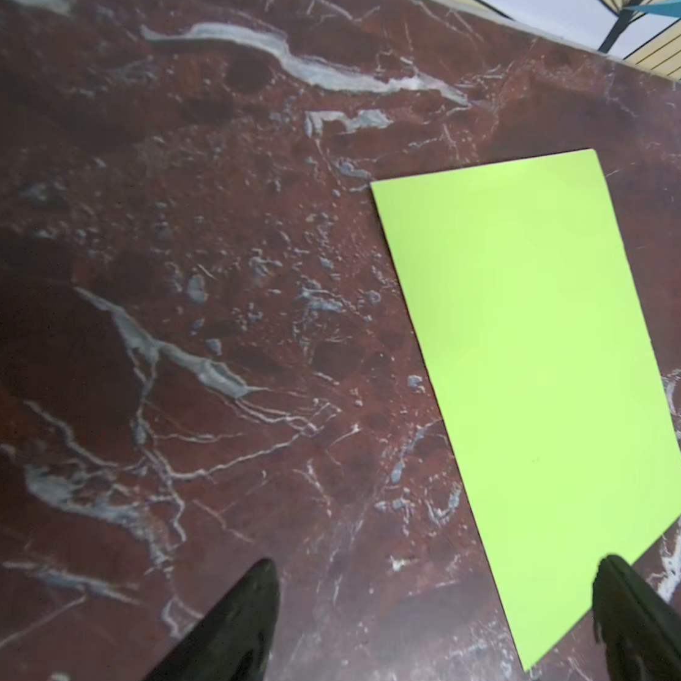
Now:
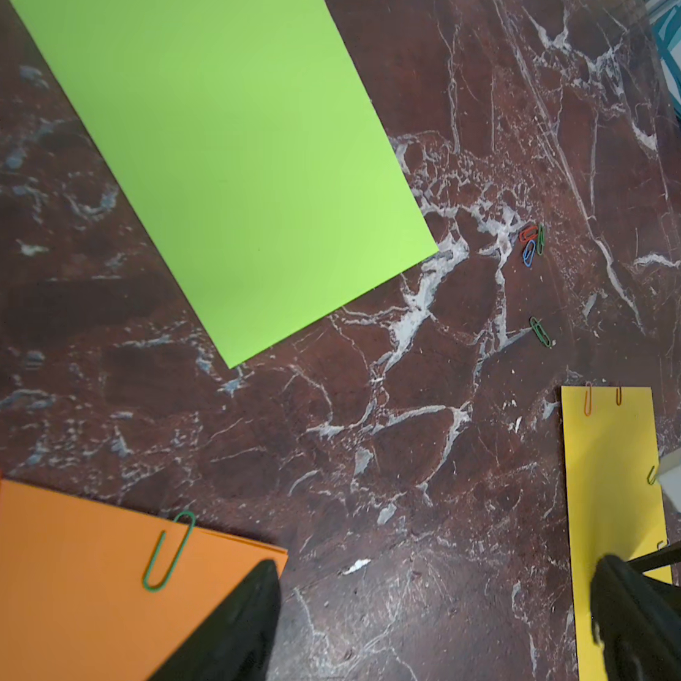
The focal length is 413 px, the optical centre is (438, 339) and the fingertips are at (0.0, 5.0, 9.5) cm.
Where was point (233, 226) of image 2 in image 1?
[538, 508]
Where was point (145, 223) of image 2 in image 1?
[477, 519]
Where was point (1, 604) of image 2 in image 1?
out of view
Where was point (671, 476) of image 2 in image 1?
out of view
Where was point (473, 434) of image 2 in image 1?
out of view
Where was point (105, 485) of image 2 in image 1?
out of view
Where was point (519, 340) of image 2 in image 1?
out of view
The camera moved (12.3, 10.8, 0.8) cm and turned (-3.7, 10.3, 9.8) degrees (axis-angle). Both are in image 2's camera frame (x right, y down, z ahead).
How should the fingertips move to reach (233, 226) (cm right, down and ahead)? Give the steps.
Match in image 1: (538, 508)
Lens distortion: small
Corrected for the turn = (538, 508) rotated by (3.7, -10.3, -9.8) degrees = (484, 461)
Parallax in x = 484 − 233 = 251 px
Pixels from centre = 484 − 438 = 46 px
Depth = (focal length × move right − pixels from centre × move ahead) / parallax = (413 × 12.3 − 46 × 0.8) / 251 = (5079.9 − 36.8) / 251 = 5043.1 / 251 = 20.1 cm
Right of the camera ≈ -10.0 cm
Down from the camera ≈ -5.2 cm
Offset = (right, down, depth) − fingertips = (-10.0, -5.2, 20.1) − (0.0, 5.0, 9.5) = (-10.0, -10.2, 10.6) cm
Between the fingers? no
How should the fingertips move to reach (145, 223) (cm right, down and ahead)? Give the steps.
Match in image 1: (477, 519)
Lens distortion: small
Corrected for the turn = (477, 519) rotated by (3.7, -10.3, -9.8) degrees = (430, 484)
Parallax in x = 430 − 145 = 285 px
Pixels from centre = 430 − 438 = -8 px
Depth = (focal length × move right − pixels from centre × move ahead) / parallax = (413 × 12.3 − (-8) × 0.8) / 285 = (5079.9 − (-6.4)) / 285 = 5086.3 / 285 = 17.8 cm
Right of the camera ≈ -12.6 cm
Down from the camera ≈ -4.7 cm
Offset = (right, down, depth) − fingertips = (-12.6, -4.7, 17.8) − (0.0, 5.0, 9.5) = (-12.6, -9.7, 8.3) cm
Between the fingers? no
